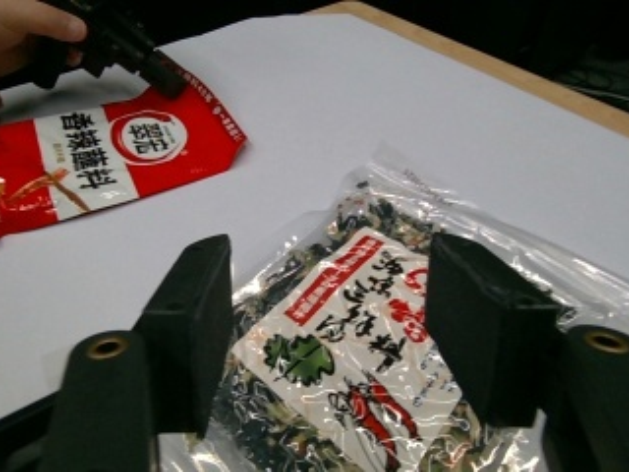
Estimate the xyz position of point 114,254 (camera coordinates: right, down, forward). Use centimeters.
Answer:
(-13.4, 1.3, 28.0)

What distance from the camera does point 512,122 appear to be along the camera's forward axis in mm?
383

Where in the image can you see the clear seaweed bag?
(350, 333)

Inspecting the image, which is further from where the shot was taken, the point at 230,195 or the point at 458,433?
the point at 230,195

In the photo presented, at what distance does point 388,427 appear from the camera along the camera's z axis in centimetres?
19.1

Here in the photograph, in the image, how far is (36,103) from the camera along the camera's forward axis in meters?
0.413

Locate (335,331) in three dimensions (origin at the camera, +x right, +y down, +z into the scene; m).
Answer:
(0.010, 0.049, 0.221)

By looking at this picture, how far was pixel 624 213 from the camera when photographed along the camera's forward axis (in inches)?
12.01

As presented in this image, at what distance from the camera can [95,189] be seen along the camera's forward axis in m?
0.316

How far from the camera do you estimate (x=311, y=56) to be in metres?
0.478

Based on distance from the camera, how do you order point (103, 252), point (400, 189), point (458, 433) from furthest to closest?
point (400, 189) → point (103, 252) → point (458, 433)

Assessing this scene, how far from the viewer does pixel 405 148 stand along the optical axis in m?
0.358

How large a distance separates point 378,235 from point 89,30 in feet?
0.987

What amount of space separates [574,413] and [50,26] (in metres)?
0.423

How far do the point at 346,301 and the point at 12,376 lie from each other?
186mm

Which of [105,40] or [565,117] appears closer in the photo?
[105,40]

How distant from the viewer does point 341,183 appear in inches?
12.87

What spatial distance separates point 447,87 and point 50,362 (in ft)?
1.319
